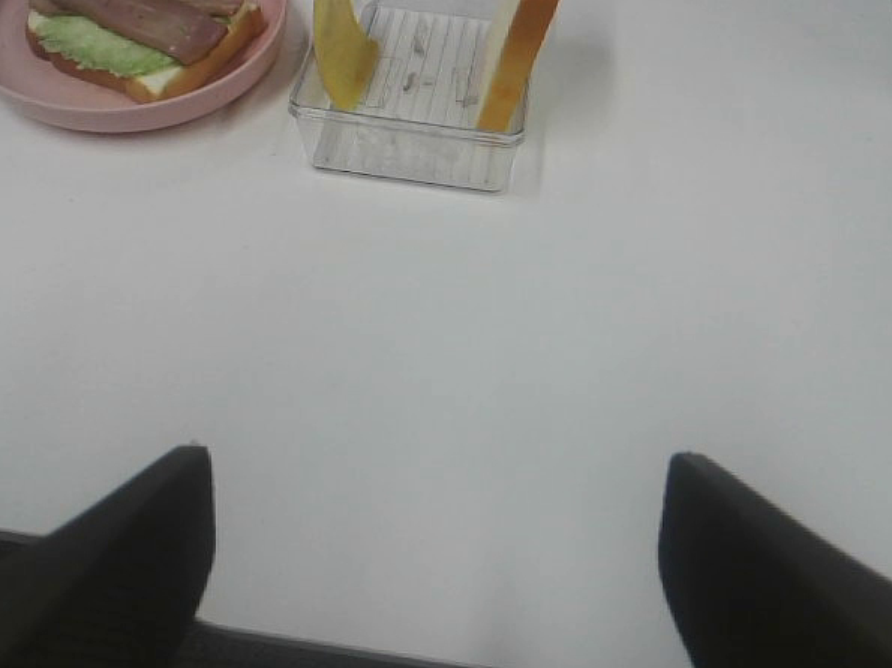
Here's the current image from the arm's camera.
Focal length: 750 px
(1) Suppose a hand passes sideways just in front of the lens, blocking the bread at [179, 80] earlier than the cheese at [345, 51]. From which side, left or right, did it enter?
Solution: left
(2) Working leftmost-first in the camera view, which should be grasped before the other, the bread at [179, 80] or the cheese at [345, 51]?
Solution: the bread
